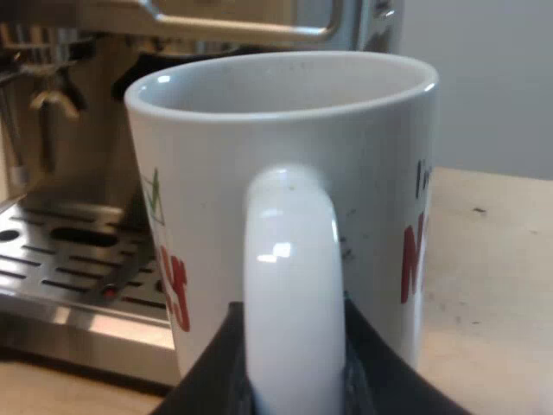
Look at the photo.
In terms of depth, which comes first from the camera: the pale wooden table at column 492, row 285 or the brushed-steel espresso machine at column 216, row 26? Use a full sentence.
Weighing the pale wooden table at column 492, row 285 against the brushed-steel espresso machine at column 216, row 26 for camera distance, the nearer is the brushed-steel espresso machine.
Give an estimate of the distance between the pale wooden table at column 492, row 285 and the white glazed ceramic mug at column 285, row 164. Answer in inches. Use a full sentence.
The distance of the pale wooden table at column 492, row 285 from the white glazed ceramic mug at column 285, row 164 is about 16.3 inches.
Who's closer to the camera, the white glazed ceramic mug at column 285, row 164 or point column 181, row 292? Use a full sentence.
Looking at the white glazed ceramic mug at column 285, row 164 and point column 181, row 292, the camera sits closer to the white glazed ceramic mug at column 285, row 164.
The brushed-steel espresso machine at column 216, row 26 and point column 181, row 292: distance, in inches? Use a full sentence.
The brushed-steel espresso machine at column 216, row 26 and point column 181, row 292 are 5.6 inches apart.
